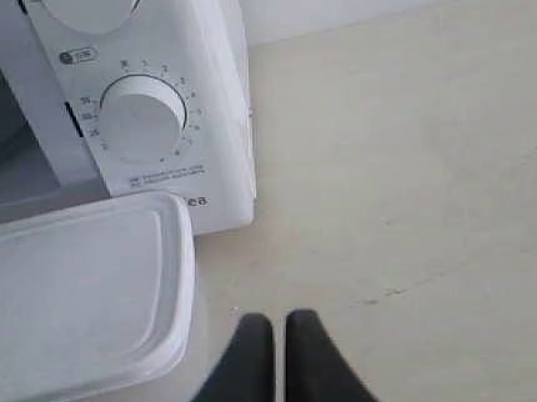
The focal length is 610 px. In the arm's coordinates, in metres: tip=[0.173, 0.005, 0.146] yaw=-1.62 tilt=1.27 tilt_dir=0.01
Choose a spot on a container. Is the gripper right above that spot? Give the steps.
Container: pixel (29, 317)
Going straight down, the gripper lands: below the picture
Gap right in the picture ≈ -0.146 m
Gap up in the picture ≈ 0.131 m
Picture right, in the arm's axes = (cos(yaw), sin(yaw)) = (cos(-1.62), sin(-1.62)) = (-0.049, -0.999)
Picture up, in the arm's axes = (-sin(yaw), cos(yaw)) = (0.999, -0.049)
Move = gap right · picture right + gap up · picture up = -0.146 · (-0.049, -0.999) + 0.131 · (0.999, -0.049) = (0.138, 0.139) m
New position = tip + move = (0.173, 0.005) + (0.138, 0.139) = (0.311, 0.144) m
Length of the move = √(0.138² + 0.139²) = 0.196 m
Lined up (within 0.02 m)? 0.196 ≥ 0.02, so no
